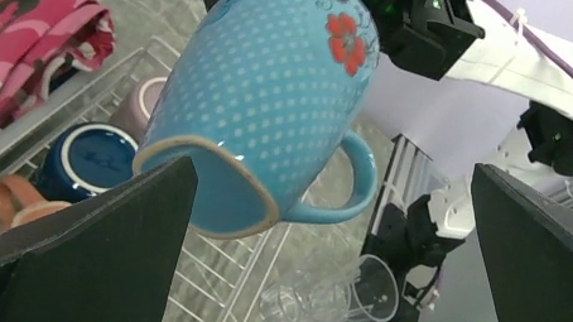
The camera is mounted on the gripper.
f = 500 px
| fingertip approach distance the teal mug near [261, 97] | 2.9 cm |
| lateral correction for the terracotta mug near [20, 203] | Left |
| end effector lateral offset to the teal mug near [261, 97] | Left: 2.5 cm |
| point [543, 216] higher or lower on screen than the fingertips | Lower |
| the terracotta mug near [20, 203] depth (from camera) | 38.9 cm |
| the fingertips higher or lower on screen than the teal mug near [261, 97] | Lower |
